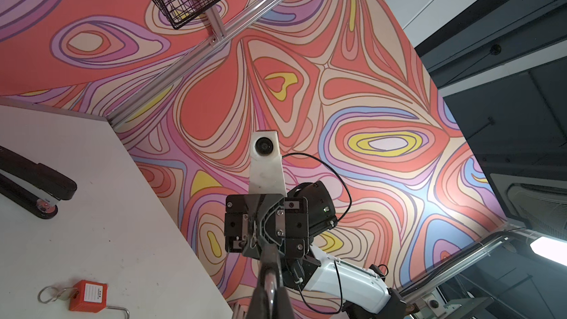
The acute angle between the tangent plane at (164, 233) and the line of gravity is 90 degrees.
